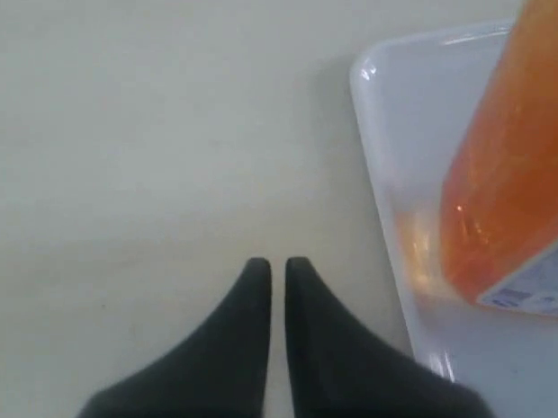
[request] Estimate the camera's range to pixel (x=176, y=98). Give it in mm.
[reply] approximately 307 mm
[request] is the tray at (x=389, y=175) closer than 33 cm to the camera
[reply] yes
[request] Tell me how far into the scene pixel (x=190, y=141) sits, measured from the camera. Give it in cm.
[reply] approximately 29.1 cm
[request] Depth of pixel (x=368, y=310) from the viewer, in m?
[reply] approximately 0.235 m
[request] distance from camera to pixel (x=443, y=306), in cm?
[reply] approximately 23.2 cm
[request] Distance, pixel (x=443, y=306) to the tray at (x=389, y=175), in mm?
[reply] approximately 80 mm
